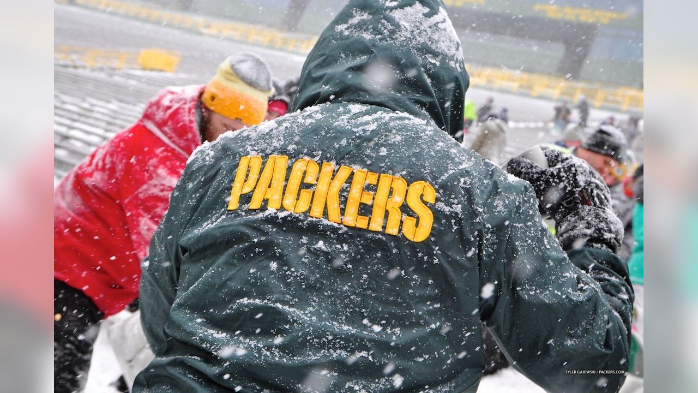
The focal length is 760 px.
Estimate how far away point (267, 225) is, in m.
1.226
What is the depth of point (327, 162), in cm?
124.2
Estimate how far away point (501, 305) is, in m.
1.242
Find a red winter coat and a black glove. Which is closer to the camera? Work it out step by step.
Red winter coat: pixel (122, 199), depth ≈ 198.6 cm
Black glove: pixel (572, 199), depth ≈ 151.9 cm
Comparison: 151.9 < 198.6
Closer to the camera: black glove
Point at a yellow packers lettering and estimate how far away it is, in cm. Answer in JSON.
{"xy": [328, 198], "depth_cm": 122.5}
